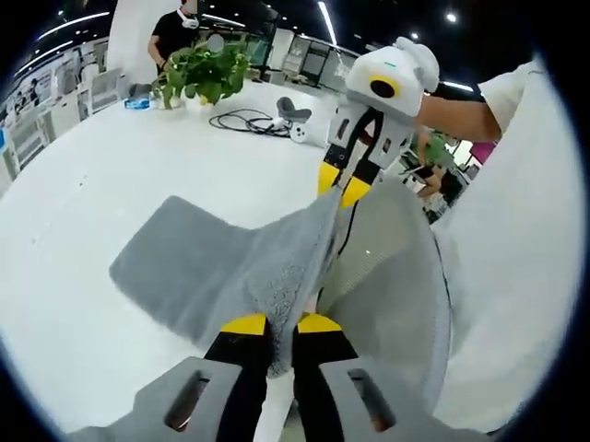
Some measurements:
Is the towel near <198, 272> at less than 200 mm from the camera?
no
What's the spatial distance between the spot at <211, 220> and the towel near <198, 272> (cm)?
My estimate is 10.1 cm.
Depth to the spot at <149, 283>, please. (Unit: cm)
About 22.0 cm.
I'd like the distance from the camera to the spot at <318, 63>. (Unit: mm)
It's roughly 4857 mm from the lens.
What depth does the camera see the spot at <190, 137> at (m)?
0.492 m.
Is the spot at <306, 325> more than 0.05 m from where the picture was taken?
yes
